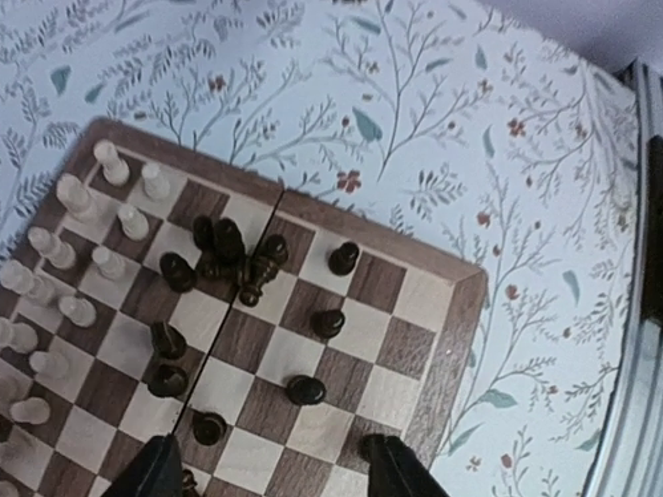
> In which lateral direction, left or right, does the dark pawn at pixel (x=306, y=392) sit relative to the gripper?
right
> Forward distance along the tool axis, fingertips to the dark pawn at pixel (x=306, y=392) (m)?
0.105
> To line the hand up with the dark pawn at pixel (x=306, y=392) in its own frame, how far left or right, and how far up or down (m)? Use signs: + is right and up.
(0.016, -0.089)
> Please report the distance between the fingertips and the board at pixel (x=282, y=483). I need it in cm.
15.2
